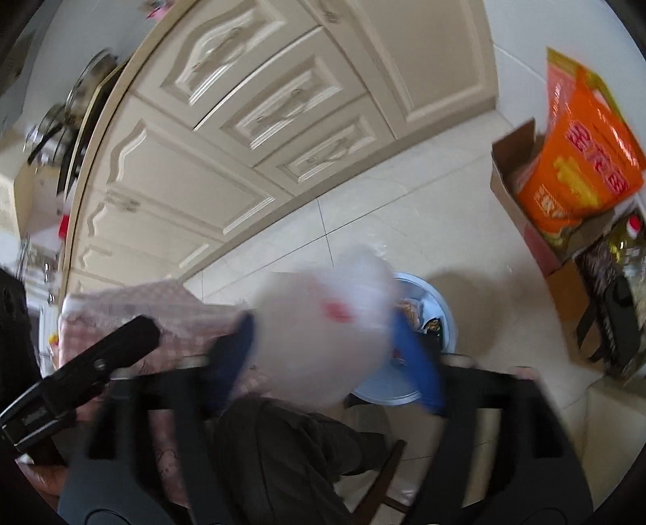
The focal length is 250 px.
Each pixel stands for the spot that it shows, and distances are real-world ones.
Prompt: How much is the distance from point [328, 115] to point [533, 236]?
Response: 587 millimetres.

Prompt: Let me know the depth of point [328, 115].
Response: 598 millimetres.

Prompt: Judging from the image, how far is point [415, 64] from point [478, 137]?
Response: 354 millimetres.

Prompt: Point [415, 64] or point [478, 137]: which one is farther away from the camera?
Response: Point [478, 137].

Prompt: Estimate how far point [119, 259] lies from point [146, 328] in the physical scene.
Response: 1250 millimetres.

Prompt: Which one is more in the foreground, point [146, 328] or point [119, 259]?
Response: Point [146, 328].

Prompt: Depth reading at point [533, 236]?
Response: 404 millimetres.

